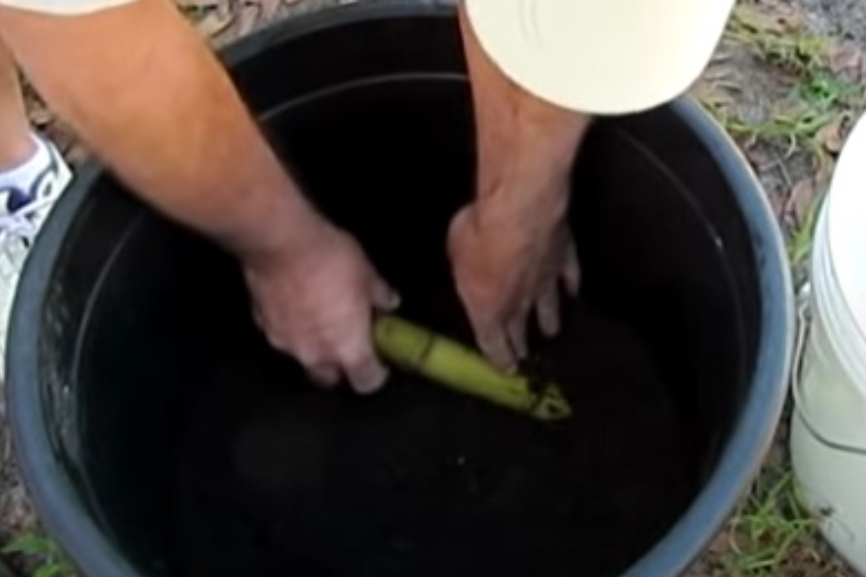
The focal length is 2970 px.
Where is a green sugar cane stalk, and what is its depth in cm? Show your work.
Location: (465, 369)
Endpoints: (374, 329), (569, 416)
Apparent span = √((569 − 374)² + (416 − 329)²) = 214 px
Physical span ≈ 18.9 cm
Distance = focal length × physical span / apparent span = 2970 × 18.9 / 214 = 262.3 cm
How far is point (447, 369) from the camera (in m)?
2.620
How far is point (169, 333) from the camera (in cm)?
257.0
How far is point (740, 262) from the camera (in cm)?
239.3
